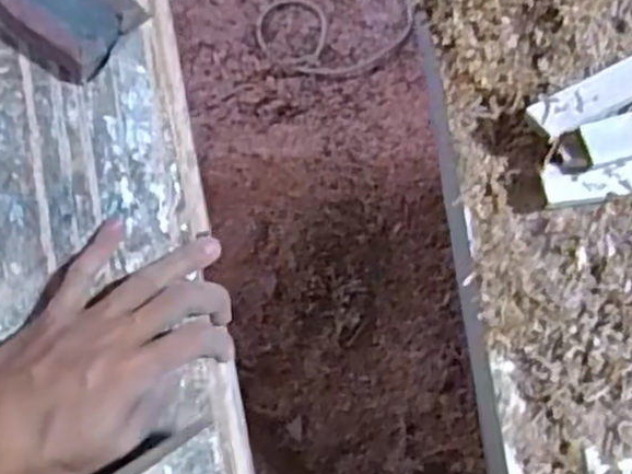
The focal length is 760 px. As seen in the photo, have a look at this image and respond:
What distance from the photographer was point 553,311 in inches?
16.30

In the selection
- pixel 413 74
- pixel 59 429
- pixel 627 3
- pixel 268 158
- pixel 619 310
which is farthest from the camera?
pixel 413 74

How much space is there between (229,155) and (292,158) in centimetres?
8.2

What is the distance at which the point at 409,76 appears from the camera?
3.538ft

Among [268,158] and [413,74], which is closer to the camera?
[268,158]

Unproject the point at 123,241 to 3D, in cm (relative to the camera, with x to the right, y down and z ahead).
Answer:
(-10.6, 0.3, 41.9)

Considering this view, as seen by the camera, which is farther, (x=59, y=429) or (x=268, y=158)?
(x=268, y=158)

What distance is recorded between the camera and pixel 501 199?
0.442 m

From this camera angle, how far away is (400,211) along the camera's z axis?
91.4 cm

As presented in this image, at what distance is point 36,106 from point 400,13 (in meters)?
0.810

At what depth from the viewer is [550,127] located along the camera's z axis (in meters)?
0.429

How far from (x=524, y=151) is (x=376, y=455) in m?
0.460

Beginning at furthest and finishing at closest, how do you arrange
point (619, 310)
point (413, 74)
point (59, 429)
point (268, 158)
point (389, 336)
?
point (413, 74), point (268, 158), point (389, 336), point (619, 310), point (59, 429)

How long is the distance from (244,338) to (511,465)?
1.543ft

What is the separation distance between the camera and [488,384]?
0.418 metres

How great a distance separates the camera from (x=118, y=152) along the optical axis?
43.8cm

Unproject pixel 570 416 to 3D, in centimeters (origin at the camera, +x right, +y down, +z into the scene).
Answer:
(13.4, 9.5, 40.1)

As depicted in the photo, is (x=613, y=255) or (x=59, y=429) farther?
(x=613, y=255)

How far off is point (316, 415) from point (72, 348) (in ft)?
1.654

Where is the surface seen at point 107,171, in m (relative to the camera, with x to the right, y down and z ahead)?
(-0.118, -0.037, 0.433)

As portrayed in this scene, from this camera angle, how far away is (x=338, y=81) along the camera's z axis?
1079mm

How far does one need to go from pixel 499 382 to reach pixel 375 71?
2.422 ft

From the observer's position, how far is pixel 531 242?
0.428 meters
